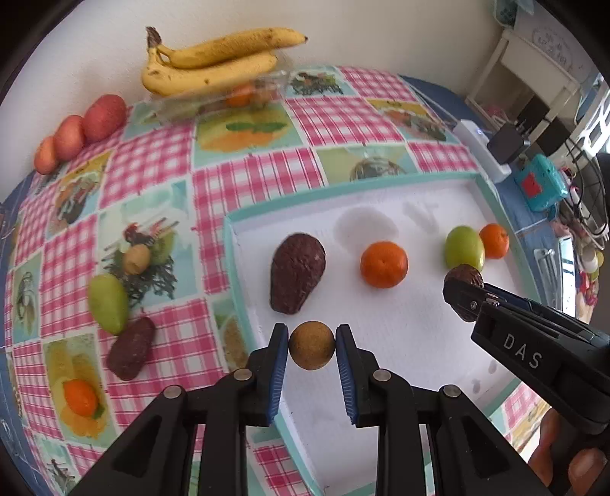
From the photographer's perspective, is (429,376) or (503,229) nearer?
(429,376)

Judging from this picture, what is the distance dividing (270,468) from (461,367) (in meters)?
0.184

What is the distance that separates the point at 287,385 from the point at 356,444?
0.075 meters

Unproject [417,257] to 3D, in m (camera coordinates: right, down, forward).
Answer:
(0.098, -0.010, 0.197)

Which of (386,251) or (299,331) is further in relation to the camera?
(386,251)

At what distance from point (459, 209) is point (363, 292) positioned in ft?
0.538

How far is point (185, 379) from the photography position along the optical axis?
146mm

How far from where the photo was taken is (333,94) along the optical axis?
0.912ft

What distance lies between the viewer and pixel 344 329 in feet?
0.361

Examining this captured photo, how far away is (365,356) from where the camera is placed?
0.089 metres

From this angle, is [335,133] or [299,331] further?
[335,133]

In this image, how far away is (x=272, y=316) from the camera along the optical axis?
16.7cm

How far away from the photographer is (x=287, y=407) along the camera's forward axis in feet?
0.482

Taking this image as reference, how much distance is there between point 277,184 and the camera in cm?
20.5

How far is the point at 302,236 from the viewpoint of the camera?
0.158 metres

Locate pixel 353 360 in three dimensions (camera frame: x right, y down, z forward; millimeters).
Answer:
(17, 35, 84)

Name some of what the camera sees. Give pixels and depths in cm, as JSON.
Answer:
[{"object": "green pear", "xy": [108, 303], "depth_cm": 12.6}, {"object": "green apple", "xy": [464, 247], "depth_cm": 16.9}, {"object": "dark avocado", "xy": [131, 348], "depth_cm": 12.6}, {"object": "small round tan fruit", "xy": [312, 345], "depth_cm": 11.0}, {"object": "white tray", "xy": [419, 324], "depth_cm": 17.7}]

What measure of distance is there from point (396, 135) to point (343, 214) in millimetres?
148
